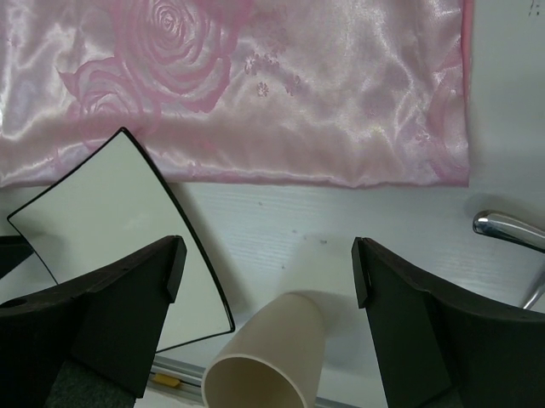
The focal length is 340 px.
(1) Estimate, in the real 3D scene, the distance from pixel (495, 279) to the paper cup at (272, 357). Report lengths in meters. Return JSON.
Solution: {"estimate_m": 0.176}
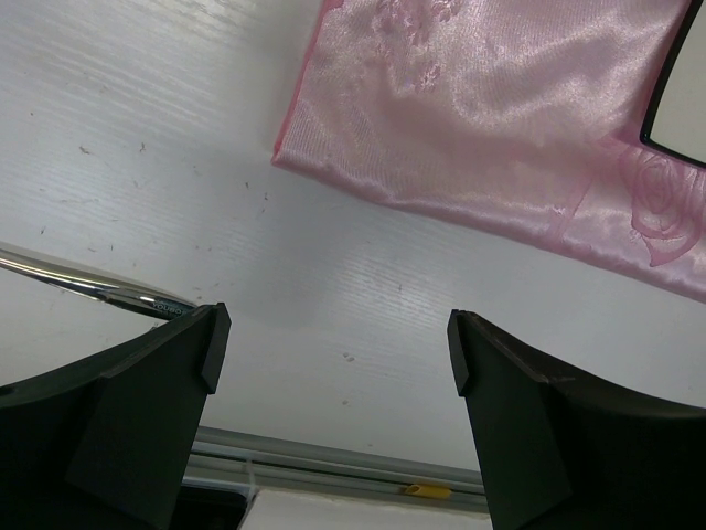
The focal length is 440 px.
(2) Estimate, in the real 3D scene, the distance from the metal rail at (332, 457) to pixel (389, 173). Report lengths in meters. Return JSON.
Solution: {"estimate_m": 0.226}
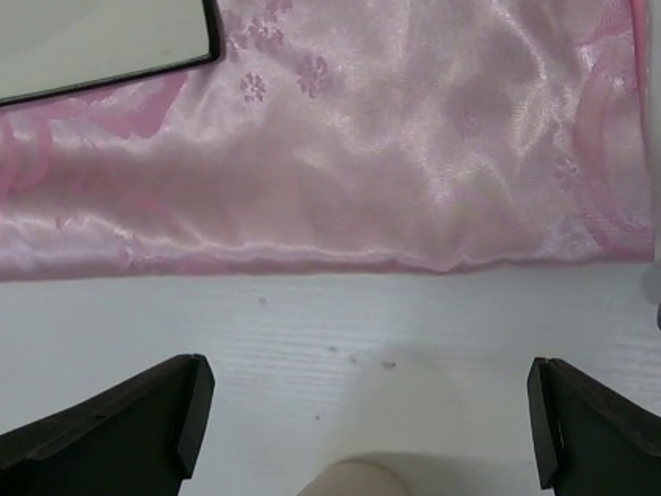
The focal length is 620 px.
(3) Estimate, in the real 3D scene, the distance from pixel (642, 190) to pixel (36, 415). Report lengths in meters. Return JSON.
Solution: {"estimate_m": 0.320}
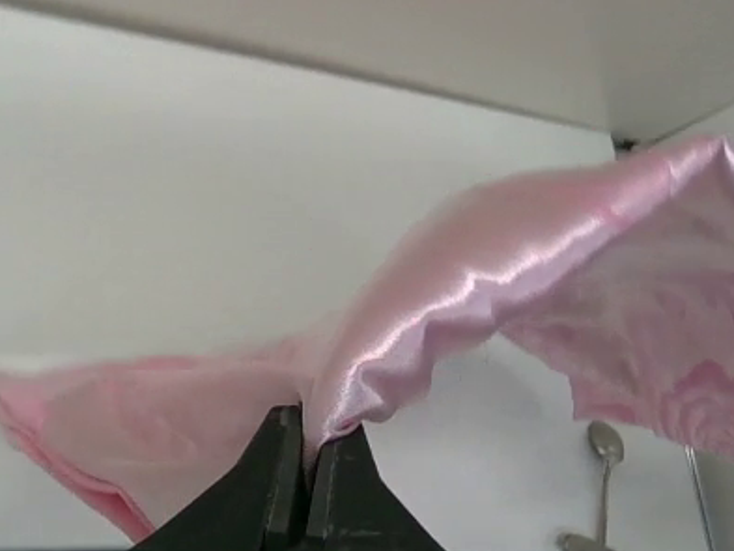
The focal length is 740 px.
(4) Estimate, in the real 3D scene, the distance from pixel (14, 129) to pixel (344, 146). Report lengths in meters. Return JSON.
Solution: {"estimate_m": 0.305}
